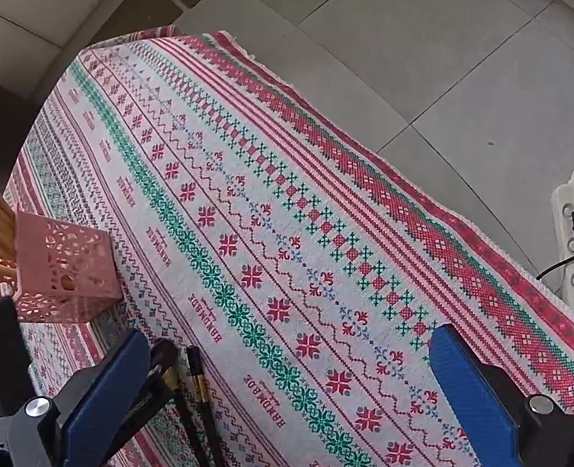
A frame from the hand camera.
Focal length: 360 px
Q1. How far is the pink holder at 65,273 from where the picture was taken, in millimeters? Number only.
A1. 236

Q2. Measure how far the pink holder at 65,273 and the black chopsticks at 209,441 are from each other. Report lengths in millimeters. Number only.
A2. 165

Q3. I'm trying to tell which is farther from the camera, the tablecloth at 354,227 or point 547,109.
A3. point 547,109

